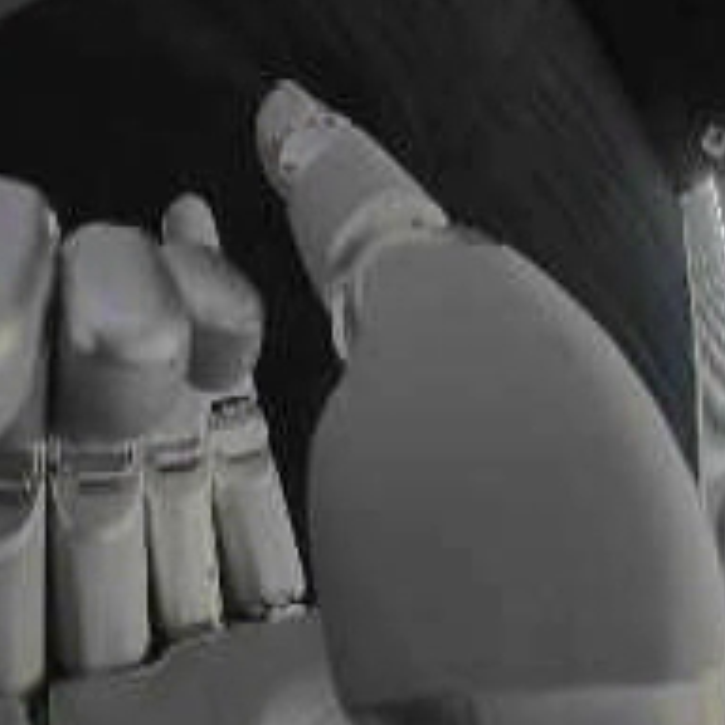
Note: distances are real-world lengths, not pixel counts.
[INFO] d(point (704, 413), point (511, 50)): 1.3 meters.
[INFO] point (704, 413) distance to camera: 1.8 meters.
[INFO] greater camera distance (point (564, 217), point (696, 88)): Point (696, 88).
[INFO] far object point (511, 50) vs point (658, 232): Point (658, 232).
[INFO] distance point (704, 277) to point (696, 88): 0.9 meters.
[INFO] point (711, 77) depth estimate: 2.3 meters.
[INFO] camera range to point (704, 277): 2.2 meters.
